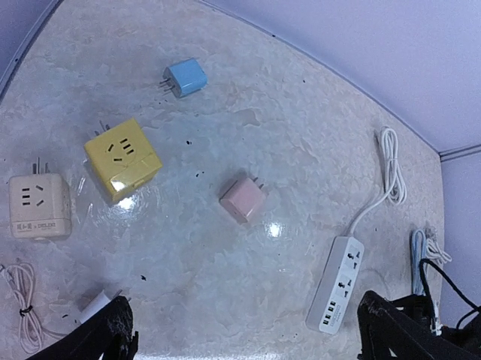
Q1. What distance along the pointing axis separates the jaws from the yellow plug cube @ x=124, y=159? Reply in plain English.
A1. 156 mm from the fingertips.

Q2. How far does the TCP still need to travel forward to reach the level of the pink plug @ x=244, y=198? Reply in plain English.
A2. Around 219 mm to go.

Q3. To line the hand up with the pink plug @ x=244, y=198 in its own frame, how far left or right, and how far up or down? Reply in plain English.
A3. Go 4 mm to the right and 75 mm down.

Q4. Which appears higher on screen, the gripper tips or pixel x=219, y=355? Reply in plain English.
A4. In the photo, the gripper tips appear higher than pixel x=219, y=355.

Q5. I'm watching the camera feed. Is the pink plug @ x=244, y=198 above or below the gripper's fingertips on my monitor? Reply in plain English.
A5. In the picture, the pink plug @ x=244, y=198 is above the gripper's fingertips.

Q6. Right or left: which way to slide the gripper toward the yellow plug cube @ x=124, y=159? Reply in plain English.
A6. That's left.

